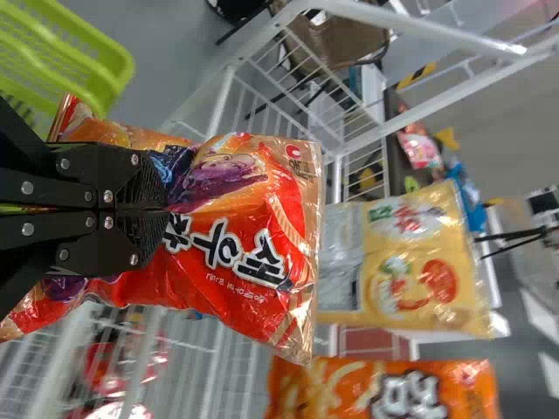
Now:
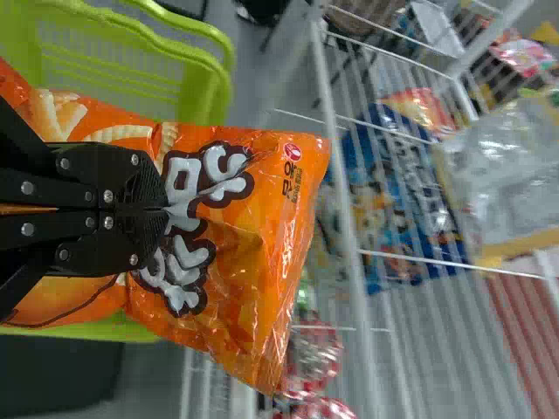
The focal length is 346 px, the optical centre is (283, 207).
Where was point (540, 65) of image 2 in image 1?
[428, 163]
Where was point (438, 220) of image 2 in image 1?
hidden
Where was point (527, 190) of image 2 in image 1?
[327, 277]
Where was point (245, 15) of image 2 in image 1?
[214, 3]
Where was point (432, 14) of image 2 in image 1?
[375, 81]
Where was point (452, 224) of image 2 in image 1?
hidden
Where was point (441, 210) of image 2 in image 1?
hidden
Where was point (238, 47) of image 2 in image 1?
[195, 31]
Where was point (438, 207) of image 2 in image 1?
hidden
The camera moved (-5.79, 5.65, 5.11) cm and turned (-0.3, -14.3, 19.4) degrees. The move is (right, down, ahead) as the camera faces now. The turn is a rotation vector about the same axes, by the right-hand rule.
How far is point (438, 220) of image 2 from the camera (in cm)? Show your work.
Match in image 1: hidden, so can't triangulate
Estimated depth ≈ 42.6 cm
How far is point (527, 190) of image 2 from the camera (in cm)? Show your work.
Match in image 1: (327, 277)
Lens distortion: small
With the camera's turn undone = (327, 277) rotated by (0.3, 14.3, -19.4) degrees = (441, 245)
Shift in x = 441 − 527 = -86 px
Pixels from centre = 441 − 283 = 158 px
Depth = (focal length × move right − pixels from centre × move ahead) / shift = (346 × (-5.79) − 158 × 5.11) / (-86) = (-2003.34 − 807.38) / (-86) = -2810.72 / (-86) = 32.7 cm
